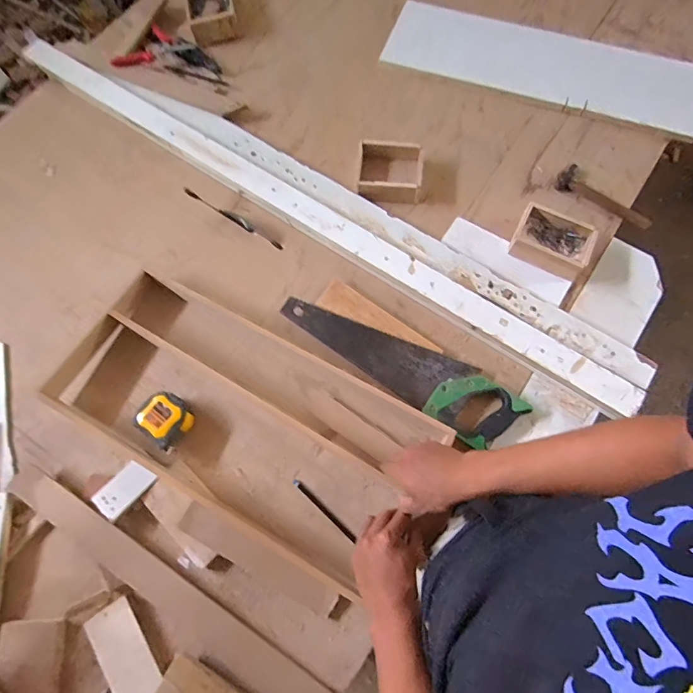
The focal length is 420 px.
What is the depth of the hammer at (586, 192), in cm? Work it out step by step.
Opposite edges: (556, 179), (651, 222)
Actual size across the line of sight ~ 19.8 cm
Apparent size = sqrt((651 - 556)**2 + (222 - 179)**2) = 104 px
Depth = focal length * actual size / apparent size = 420 * 19.8 / 104 = 80.0 cm
